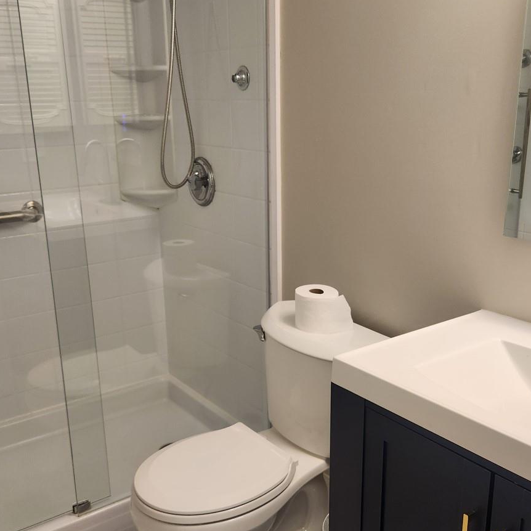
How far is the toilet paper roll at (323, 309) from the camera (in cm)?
179.5
